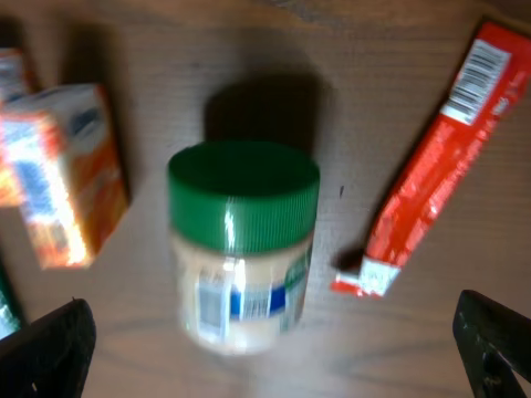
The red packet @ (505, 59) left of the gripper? Nope
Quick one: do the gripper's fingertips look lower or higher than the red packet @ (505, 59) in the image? Lower
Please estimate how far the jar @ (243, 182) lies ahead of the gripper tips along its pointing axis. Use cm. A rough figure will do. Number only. 6
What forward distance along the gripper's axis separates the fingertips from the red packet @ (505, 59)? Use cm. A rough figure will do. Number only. 9
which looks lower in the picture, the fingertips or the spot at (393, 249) The fingertips
